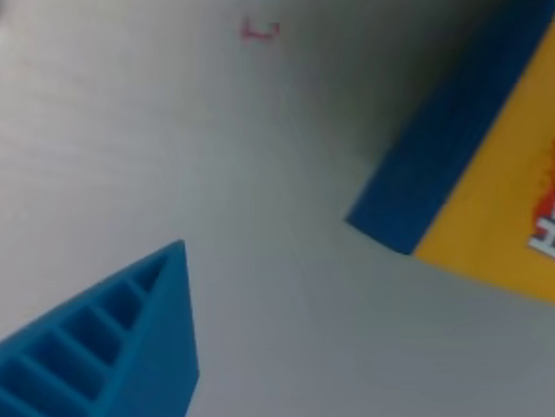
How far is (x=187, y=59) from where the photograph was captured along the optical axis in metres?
0.33

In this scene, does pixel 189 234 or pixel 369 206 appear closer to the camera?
pixel 369 206

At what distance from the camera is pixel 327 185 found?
34.4cm

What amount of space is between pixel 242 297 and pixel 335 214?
41mm

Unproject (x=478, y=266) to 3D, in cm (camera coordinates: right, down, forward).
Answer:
(5.5, 1.6, 31.2)

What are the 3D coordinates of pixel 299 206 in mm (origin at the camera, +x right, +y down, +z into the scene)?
(7, -1, 348)

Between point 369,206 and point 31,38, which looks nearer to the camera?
point 369,206

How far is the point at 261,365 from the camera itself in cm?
37.1

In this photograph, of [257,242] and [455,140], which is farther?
[257,242]

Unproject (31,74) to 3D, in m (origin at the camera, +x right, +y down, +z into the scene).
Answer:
(-0.070, -0.039, 0.338)

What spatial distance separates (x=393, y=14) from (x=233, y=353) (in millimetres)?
123

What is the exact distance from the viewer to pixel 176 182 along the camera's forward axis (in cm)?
34.8

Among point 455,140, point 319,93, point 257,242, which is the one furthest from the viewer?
point 257,242

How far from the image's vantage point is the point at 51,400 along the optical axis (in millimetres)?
128

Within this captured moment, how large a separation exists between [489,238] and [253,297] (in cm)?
8.7

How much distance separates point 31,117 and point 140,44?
4.0cm

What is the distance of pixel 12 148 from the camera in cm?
34.8

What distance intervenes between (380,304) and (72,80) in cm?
11.5

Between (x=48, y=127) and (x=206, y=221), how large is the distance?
0.05m

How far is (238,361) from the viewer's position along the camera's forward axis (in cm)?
37.1

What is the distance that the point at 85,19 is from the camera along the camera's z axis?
0.33 meters

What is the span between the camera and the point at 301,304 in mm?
361

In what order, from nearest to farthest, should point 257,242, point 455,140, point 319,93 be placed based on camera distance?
point 455,140, point 319,93, point 257,242
